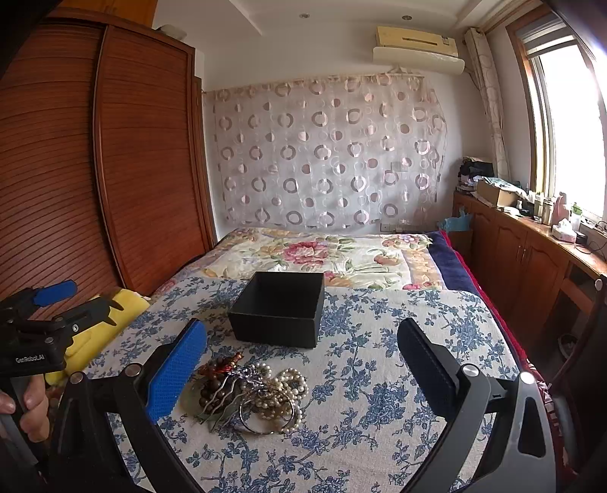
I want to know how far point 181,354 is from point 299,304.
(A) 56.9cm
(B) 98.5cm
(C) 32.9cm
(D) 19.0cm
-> C
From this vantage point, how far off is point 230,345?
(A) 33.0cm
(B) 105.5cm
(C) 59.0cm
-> A
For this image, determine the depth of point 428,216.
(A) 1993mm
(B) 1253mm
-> A
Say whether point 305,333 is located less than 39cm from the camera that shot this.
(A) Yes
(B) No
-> A
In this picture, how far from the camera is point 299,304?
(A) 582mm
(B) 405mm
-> B
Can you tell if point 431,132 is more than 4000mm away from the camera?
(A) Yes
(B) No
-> B
